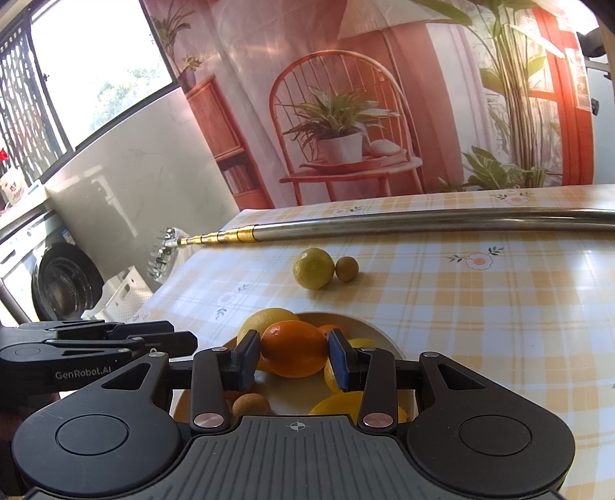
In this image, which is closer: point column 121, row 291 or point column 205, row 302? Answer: point column 205, row 302
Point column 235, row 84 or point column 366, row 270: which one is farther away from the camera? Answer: point column 235, row 84
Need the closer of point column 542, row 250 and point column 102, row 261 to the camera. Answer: point column 542, row 250
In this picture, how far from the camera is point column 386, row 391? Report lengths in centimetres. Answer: 6.9 cm
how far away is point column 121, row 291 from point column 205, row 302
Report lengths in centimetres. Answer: 92.5 cm
